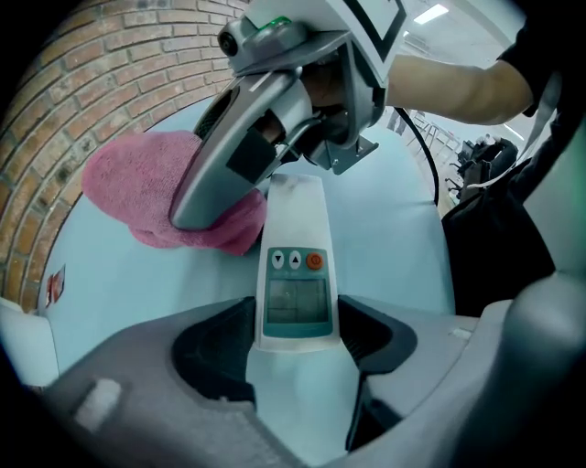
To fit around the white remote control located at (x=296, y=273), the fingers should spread 2.0 inches.
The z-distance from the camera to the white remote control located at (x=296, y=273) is 3.5 inches.
